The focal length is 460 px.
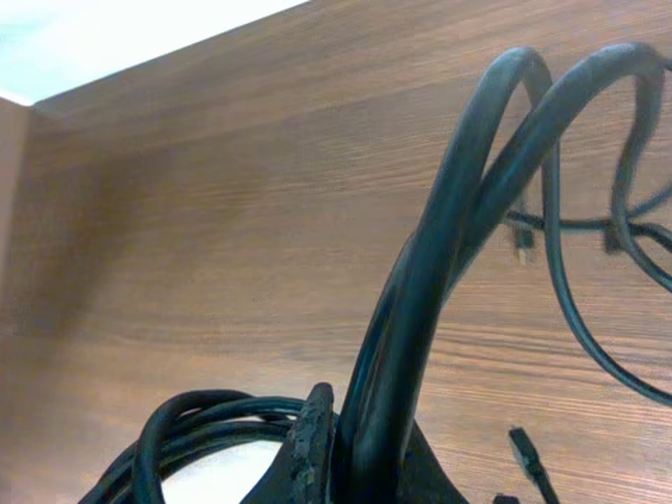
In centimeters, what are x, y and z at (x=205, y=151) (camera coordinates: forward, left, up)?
(60.4, 16.9, 13.1)

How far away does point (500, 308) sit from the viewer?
375 mm

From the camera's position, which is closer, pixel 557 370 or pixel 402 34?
pixel 557 370

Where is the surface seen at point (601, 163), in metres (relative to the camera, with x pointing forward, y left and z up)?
(0.350, -0.213, 0.071)

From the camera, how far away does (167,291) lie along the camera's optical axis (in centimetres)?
60.0

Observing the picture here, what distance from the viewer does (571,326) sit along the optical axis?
344mm

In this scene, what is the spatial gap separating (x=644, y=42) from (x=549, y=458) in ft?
1.109

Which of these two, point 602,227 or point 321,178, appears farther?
point 321,178

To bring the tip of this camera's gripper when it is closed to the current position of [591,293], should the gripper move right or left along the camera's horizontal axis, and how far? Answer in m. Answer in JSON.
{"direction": "right", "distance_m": 0.193}

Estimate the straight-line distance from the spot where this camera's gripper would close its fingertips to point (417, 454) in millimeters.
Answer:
29

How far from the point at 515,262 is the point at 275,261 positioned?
259mm

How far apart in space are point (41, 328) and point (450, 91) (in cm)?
70.9

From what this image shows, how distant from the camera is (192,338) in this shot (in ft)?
1.845

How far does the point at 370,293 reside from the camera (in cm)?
44.3

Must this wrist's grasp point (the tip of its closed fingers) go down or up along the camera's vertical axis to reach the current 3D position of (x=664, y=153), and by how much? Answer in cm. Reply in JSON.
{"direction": "up", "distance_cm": 11.0}

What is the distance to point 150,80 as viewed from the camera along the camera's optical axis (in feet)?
2.272

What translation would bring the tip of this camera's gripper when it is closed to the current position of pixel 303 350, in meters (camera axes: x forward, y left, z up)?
(0.380, 0.039, -0.068)

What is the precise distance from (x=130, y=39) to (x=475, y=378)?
638 mm

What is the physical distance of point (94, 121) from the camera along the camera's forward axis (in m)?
0.758

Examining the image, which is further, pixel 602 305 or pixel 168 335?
pixel 168 335

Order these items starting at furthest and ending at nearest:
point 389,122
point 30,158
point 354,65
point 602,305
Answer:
point 30,158 > point 354,65 > point 389,122 > point 602,305

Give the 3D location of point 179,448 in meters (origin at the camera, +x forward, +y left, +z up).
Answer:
(0.131, 0.044, -0.056)

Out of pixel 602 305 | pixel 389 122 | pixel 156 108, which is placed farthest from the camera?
pixel 156 108

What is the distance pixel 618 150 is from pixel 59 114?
2.848 feet

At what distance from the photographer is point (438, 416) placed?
390mm

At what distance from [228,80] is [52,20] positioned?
0.256m

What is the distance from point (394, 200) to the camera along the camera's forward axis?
17.50 inches
